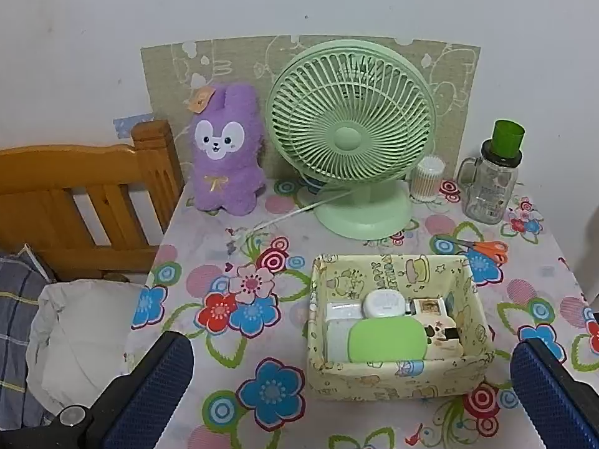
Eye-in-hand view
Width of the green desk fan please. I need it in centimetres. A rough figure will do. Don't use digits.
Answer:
twenty-two centimetres
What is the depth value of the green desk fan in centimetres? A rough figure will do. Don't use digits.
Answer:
forty-four centimetres
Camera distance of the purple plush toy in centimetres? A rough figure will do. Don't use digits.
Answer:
sixty-two centimetres
